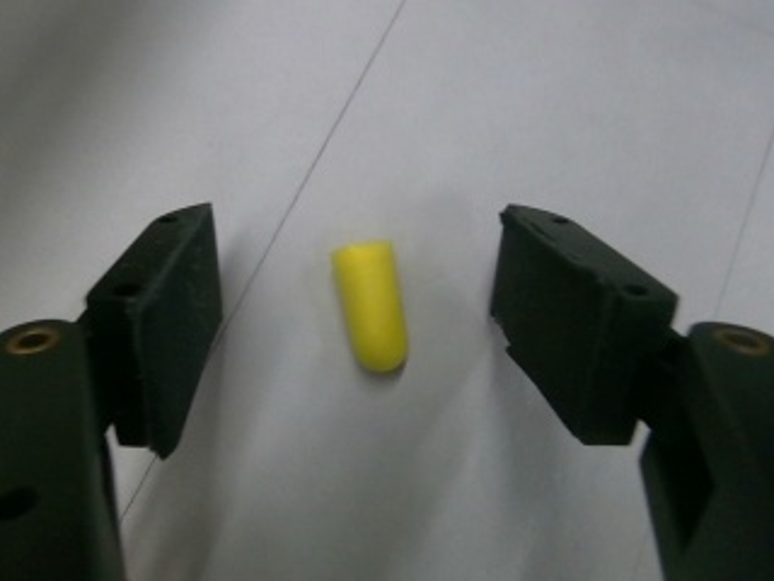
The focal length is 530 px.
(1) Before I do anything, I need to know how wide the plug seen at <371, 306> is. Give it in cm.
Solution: ~1.1 centimetres
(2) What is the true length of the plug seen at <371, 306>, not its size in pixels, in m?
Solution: ~0.026 metres
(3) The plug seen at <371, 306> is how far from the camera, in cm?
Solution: ~9.9 centimetres
